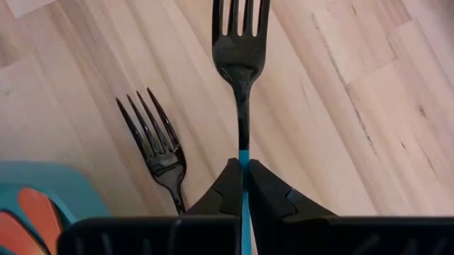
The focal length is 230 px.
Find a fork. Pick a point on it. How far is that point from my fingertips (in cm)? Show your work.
Where the fingertips would meet: at (247, 168), depth ~ 10.9 cm
Fork: at (163, 154), depth ~ 15.7 cm
Forward = object depth - fingertip depth = 15.7 - 10.9 = 4.8 cm
Right of the fingertips ~ -5.3 cm
Down from the fingertips ~ -0.1 cm
Distance = sqrt(forward**2 + right**2 + down**2) = sqrt(4.8**2 + (-5.3)**2 + (-0.1)**2) = 7.2 cm
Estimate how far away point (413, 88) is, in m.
0.172
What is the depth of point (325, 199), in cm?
16.5
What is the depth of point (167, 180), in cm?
15.7
